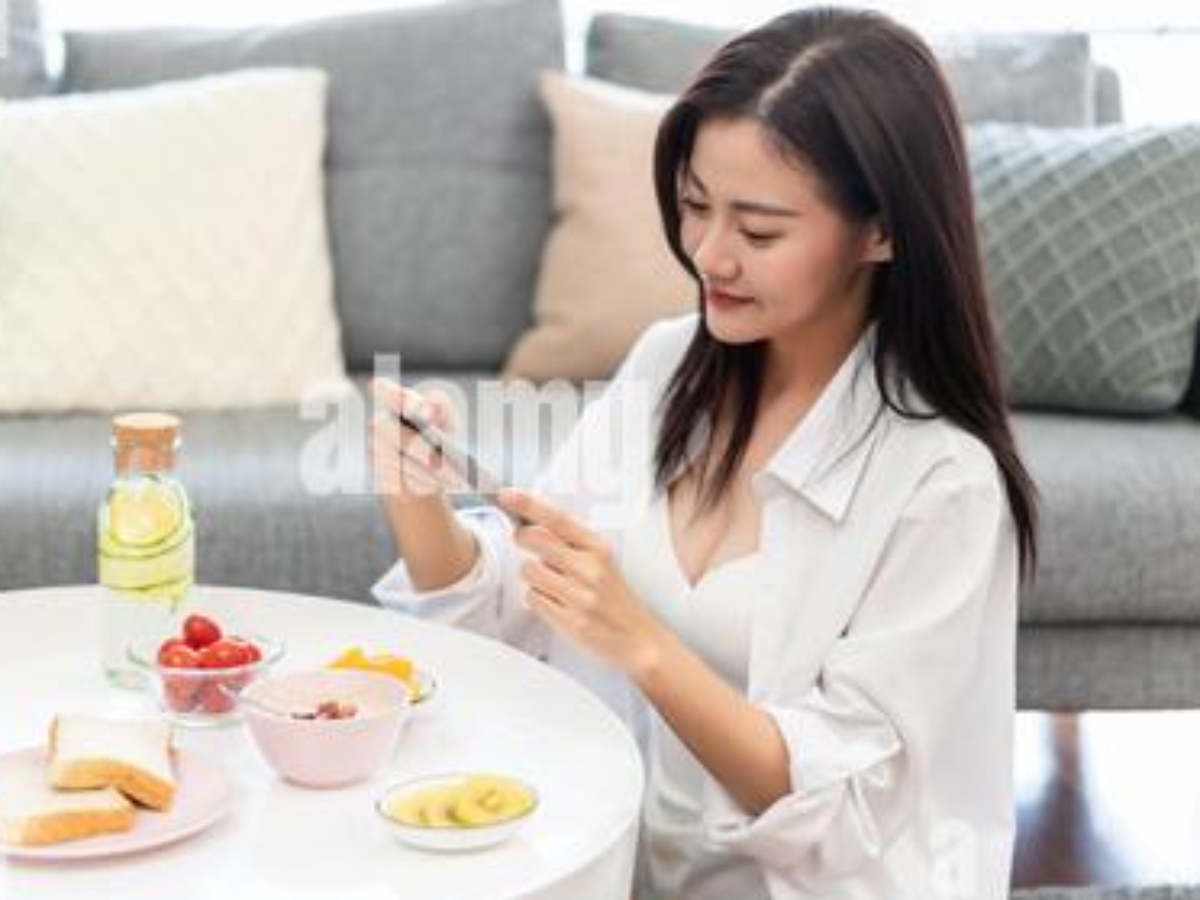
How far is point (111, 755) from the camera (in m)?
1.292
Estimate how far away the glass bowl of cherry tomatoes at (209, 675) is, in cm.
147.0
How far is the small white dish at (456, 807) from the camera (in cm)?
125.9
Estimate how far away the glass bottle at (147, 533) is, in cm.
154.2
